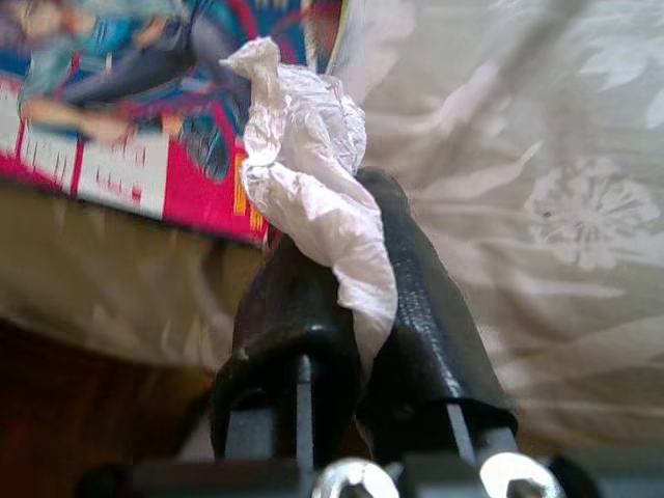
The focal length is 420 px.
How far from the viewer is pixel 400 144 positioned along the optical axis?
197 mm

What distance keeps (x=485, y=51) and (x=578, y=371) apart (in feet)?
0.53

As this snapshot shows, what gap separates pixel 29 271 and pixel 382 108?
0.19m

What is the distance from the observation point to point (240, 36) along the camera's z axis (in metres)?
0.21

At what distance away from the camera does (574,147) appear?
20.1 cm

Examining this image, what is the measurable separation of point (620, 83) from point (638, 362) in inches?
5.41

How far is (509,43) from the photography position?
218mm

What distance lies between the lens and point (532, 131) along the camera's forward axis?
0.669ft

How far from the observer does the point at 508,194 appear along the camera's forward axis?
194 millimetres

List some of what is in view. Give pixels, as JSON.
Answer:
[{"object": "crumpled white tissue", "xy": [311, 197]}]

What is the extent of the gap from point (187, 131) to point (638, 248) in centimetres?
21.6

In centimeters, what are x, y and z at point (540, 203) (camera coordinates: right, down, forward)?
(9.8, -1.9, 19.4)

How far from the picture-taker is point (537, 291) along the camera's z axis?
0.601ft

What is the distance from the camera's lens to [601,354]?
180mm

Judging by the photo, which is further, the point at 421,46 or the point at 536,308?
the point at 421,46

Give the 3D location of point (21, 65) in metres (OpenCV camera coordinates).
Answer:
(-0.151, -0.088, 0.205)
